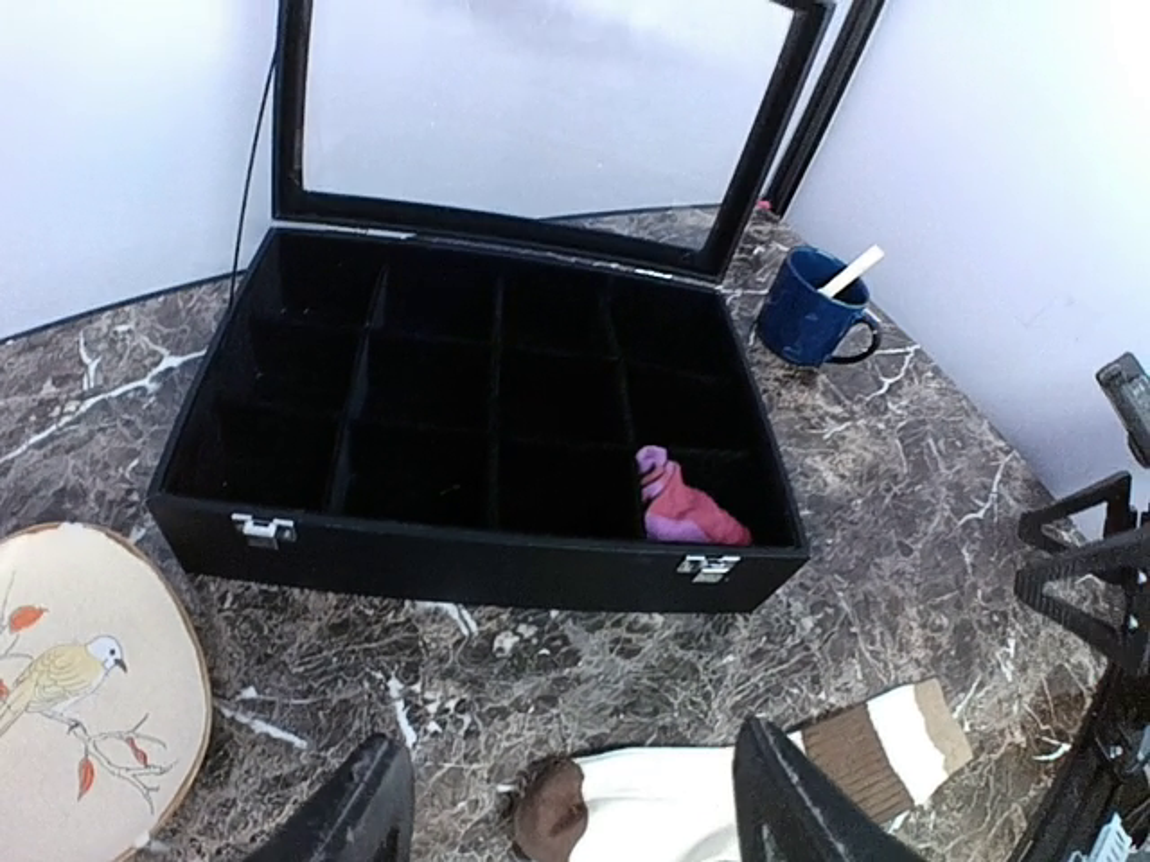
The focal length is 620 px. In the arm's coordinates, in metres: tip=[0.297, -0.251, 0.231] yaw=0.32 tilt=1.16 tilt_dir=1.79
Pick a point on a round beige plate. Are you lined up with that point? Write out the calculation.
Round beige plate: pixel (105, 701)
Where the gripper would land if lowered vertically: (461, 839)
Offset right in the image ~ -0.194 m
Offset up in the image ~ 0.035 m
Image right, in the arm's axes = (cos(yaw), sin(yaw)) = (cos(0.32), sin(0.32)) = (0.949, 0.315)
Image up, in the arm's axes = (-sin(yaw), cos(yaw)) = (-0.315, 0.949)
Move = offset right * image right + offset up * image up = -0.194 * (0.949, 0.315) + 0.035 * (-0.315, 0.949) = (-0.195, -0.028) m
Goal = tip + move = (0.297, -0.251) + (-0.195, -0.028) = (0.102, -0.279) m
Length of the move = sqrt((-0.195)**2 + (-0.028)**2) = 0.197 m
Lined up (within 0.02 m)? 0.197 >= 0.02, so no
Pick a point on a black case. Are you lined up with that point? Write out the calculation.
Black case: pixel (336, 474)
Where the gripper would land if lowered vertically: (461, 839)
Offset right in the image ~ -0.085 m
Offset up in the image ~ 0.173 m
Image right, in the arm's axes = (cos(yaw), sin(yaw)) = (cos(0.32), sin(0.32)) = (0.949, 0.315)
Image up, in the arm's axes = (-sin(yaw), cos(yaw)) = (-0.315, 0.949)
Move = offset right * image right + offset up * image up = -0.085 * (0.949, 0.315) + 0.173 * (-0.315, 0.949) = (-0.135, 0.137) m
Goal = tip + move = (0.297, -0.251) + (-0.135, 0.137) = (0.162, -0.114) m
Length of the move = sqrt((-0.135)**2 + 0.137**2) = 0.192 m
Lined up (within 0.02 m)? 0.192 >= 0.02, so no
